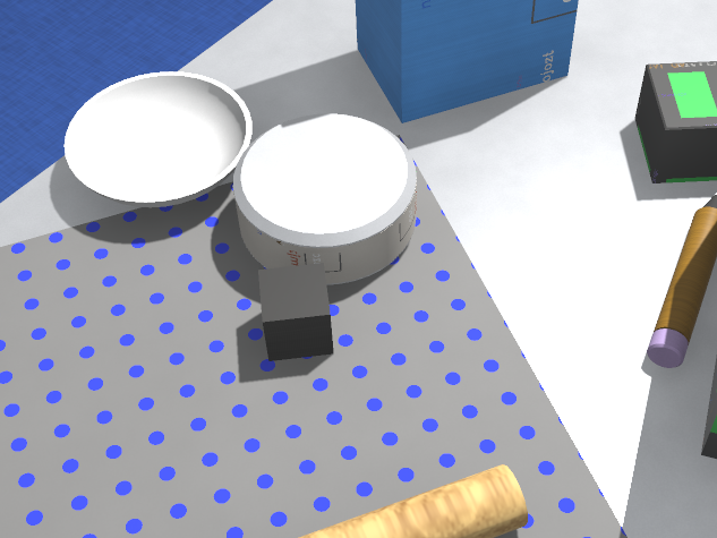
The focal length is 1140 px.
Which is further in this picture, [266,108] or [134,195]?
[266,108]

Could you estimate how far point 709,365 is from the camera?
49.5 cm

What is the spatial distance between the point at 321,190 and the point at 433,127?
0.10 m

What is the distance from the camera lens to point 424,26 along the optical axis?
0.55m

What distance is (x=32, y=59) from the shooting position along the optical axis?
187.7 cm

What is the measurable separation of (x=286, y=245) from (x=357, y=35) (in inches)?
6.69

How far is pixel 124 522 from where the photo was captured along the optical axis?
1.496 feet

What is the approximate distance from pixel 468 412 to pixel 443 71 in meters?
0.19

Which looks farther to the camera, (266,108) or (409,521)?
(266,108)

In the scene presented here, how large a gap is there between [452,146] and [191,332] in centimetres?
16.8

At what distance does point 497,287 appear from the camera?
1.726 feet

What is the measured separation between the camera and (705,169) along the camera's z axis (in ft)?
1.83

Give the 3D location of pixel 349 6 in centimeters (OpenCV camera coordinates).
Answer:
(-0.5, -15.1, 66.1)

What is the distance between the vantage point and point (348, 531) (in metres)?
0.42

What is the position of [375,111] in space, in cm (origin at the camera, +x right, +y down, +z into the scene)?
(0.9, -8.3, 60.4)

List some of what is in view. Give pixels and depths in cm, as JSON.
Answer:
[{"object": "bowl", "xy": [158, 138], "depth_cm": 59.0}, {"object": "marker", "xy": [689, 284], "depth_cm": 50.3}, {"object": "can", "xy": [326, 196], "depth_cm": 51.7}, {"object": "block", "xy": [296, 312], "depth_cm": 48.4}]

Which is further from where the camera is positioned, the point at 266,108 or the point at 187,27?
the point at 187,27

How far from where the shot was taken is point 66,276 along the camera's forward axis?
53.8 cm
